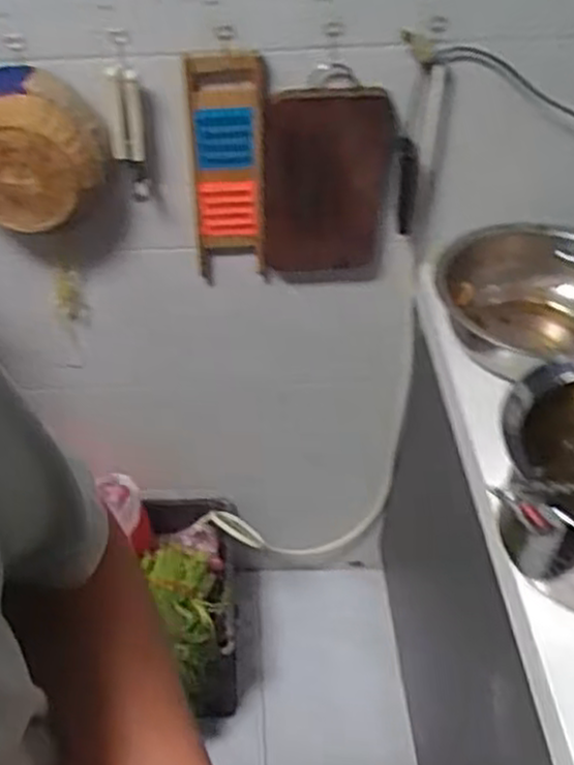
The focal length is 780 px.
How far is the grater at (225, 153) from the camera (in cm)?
116.0
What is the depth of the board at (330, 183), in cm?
118.2
